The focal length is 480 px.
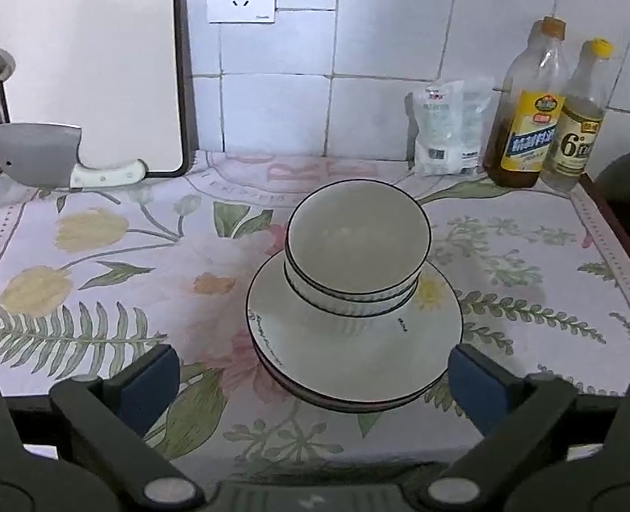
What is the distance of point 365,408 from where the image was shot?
0.389 m

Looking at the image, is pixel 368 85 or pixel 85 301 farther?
pixel 368 85

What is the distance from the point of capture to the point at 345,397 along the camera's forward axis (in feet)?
1.251

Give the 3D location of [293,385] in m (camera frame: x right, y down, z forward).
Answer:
(-0.018, 0.109, 0.398)

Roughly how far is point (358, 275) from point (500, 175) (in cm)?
40.5

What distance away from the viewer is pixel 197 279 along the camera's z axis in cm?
52.9

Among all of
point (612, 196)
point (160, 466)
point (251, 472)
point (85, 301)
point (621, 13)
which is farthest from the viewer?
point (612, 196)

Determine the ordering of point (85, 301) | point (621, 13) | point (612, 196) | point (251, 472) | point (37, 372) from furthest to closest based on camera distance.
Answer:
point (612, 196), point (621, 13), point (85, 301), point (37, 372), point (251, 472)

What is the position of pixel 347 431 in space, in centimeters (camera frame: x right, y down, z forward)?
(3.0, 15.8, 41.4)

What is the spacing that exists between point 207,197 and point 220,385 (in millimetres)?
282

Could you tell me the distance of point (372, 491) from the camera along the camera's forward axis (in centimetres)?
6.2

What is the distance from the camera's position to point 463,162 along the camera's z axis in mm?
673

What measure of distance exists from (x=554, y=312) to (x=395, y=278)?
0.874 ft

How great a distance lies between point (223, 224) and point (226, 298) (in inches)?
4.74

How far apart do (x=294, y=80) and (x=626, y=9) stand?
1.695 feet

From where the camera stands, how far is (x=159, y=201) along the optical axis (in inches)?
24.30

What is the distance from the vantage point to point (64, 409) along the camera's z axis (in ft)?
0.268

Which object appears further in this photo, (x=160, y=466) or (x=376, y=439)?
(x=376, y=439)

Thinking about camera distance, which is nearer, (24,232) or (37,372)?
(37,372)

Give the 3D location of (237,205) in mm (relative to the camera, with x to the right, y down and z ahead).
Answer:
(-101, -65, 623)

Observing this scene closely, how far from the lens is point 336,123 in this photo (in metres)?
0.684

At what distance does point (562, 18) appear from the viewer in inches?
22.05

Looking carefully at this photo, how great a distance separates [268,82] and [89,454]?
62.6cm
